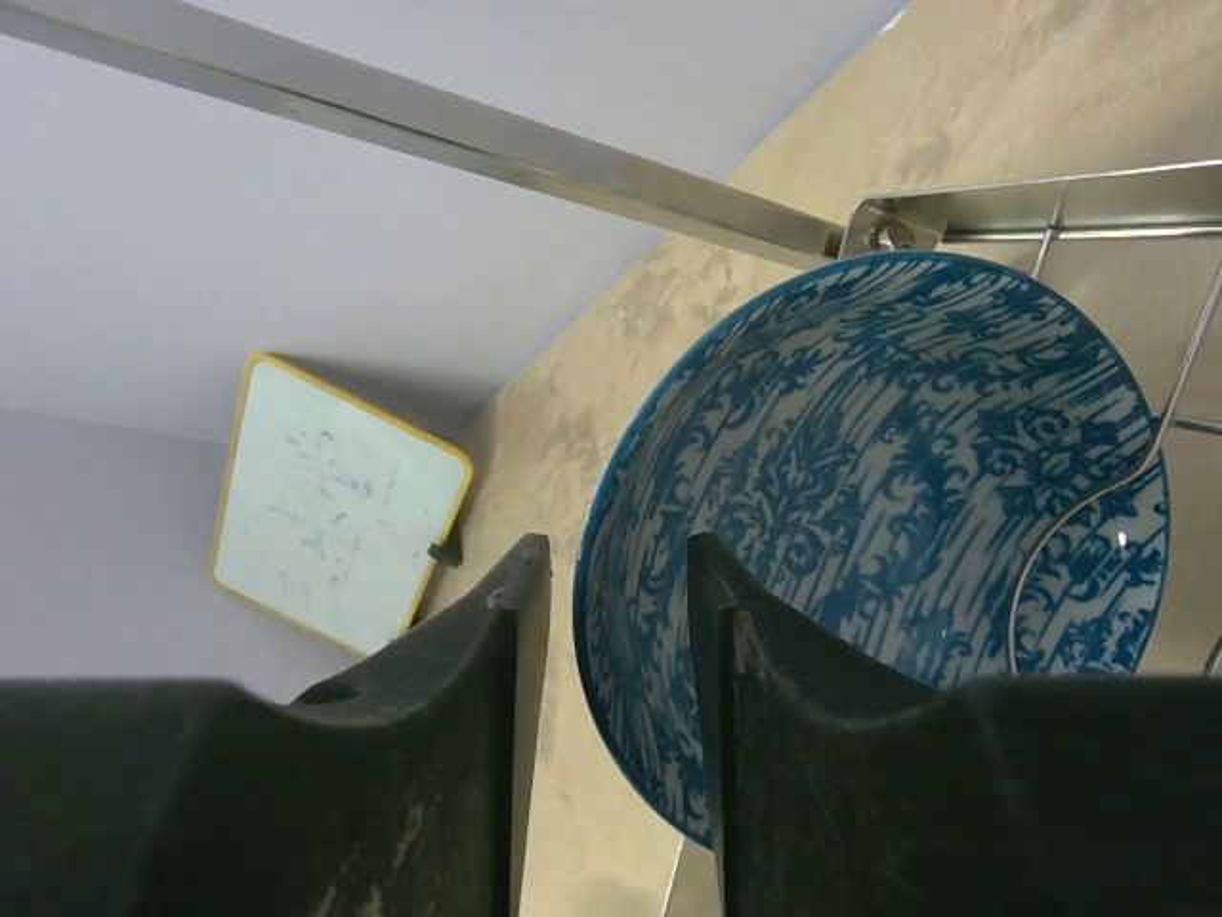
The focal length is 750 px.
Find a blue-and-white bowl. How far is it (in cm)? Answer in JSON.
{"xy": [900, 459], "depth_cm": 17.7}
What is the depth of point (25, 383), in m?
0.665
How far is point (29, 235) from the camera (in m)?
0.464
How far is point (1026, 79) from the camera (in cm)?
23.4
